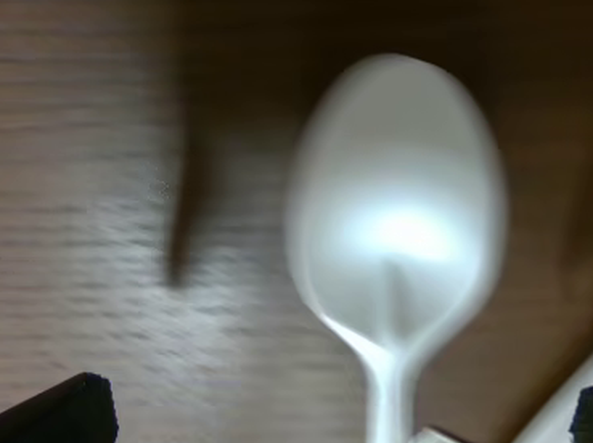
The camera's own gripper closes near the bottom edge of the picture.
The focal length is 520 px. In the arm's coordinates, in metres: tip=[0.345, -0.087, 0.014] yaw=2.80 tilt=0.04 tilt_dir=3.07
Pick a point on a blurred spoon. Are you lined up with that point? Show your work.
Blurred spoon: at (392, 249)
Spot straight below the gripper: (334, 334)
Gap right in the picture: about 0.012 m
Gap up in the picture: about 0.024 m
Picture right, in the arm's axes = (cos(yaw), sin(yaw)) = (cos(2.80), sin(2.80)) = (-0.942, 0.335)
Picture up, in the arm's axes = (-sin(yaw), cos(yaw)) = (-0.335, -0.942)
Move = gap right * picture right + gap up * picture up = 0.012 * (-0.942, 0.335) + 0.024 * (-0.335, -0.942) = (-0.019, -0.019) m
Goal = tip + move = (0.345, -0.087) + (-0.019, -0.019) = (0.326, -0.106) m
Length of the move = sqrt((-0.019)^2 + (-0.019)^2) = 0.027 m
Lined up (within 0.02 m)? 0.027 >= 0.02, so no
